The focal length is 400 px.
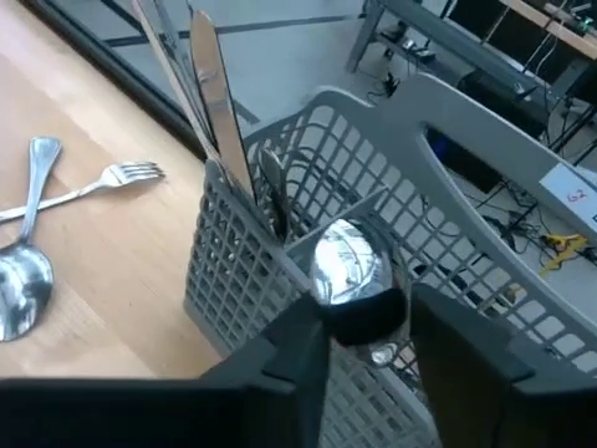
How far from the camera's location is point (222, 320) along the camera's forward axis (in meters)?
0.243

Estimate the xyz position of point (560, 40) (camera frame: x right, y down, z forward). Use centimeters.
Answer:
(139.1, -97.6, 201.7)

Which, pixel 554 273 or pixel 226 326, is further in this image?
pixel 554 273

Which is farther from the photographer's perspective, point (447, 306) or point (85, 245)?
point (85, 245)

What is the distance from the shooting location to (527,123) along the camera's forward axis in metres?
1.958

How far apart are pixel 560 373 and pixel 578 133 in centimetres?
300.9

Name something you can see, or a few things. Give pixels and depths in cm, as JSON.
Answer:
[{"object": "shiny silver metal spoon", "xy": [347, 266], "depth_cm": 8.8}]

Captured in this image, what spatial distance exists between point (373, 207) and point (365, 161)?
0.028 meters

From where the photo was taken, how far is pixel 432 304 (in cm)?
8.7

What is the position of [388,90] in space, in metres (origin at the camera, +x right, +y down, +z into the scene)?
(0.602, -0.888, 2.633)

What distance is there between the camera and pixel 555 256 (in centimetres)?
197.3

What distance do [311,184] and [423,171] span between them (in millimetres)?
89

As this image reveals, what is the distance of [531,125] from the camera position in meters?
1.952

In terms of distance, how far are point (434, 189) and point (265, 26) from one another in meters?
2.797

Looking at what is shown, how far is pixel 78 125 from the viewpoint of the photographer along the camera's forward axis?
1.214 feet

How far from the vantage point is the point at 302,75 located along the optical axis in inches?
94.28

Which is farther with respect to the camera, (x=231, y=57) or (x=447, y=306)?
(x=231, y=57)

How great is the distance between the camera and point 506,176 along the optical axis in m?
0.173
